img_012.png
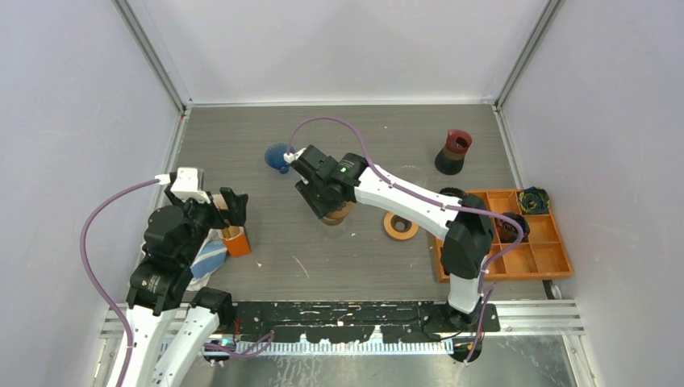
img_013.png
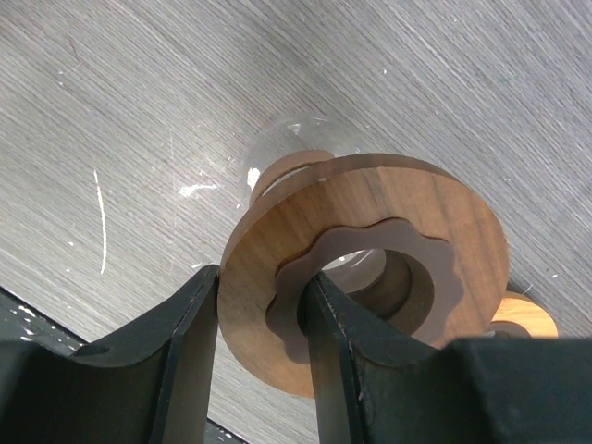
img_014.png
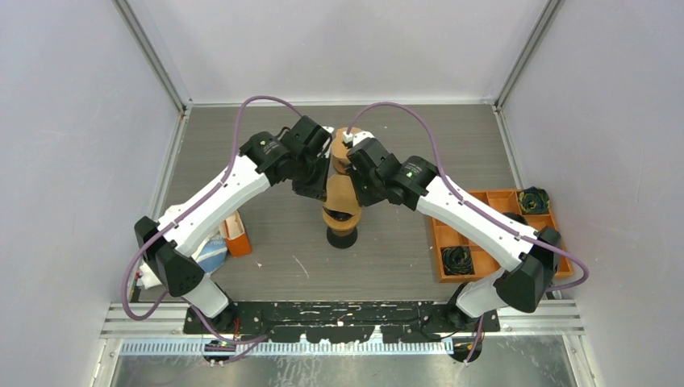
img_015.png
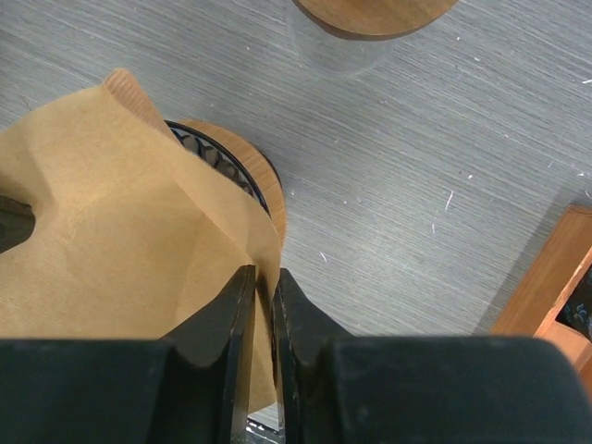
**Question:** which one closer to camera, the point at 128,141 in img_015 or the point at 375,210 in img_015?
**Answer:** the point at 128,141 in img_015

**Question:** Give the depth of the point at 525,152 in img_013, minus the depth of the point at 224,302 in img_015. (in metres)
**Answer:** 0.182 m

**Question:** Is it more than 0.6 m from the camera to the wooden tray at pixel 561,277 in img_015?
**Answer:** no

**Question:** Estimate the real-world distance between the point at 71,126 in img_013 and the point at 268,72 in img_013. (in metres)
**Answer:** about 0.135 m

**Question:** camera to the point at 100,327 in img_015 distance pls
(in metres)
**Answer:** about 0.147 m

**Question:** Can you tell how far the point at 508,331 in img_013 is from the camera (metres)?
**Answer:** about 0.310 m

